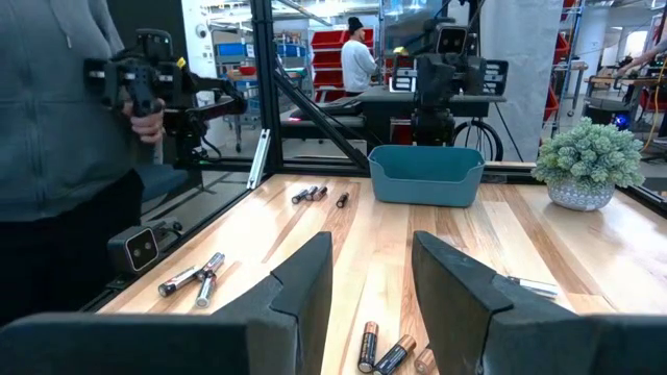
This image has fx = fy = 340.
### Quick one: fingertip distance to the black-and-copper cylindrical battery at x=369, y=340?
22.5 centimetres

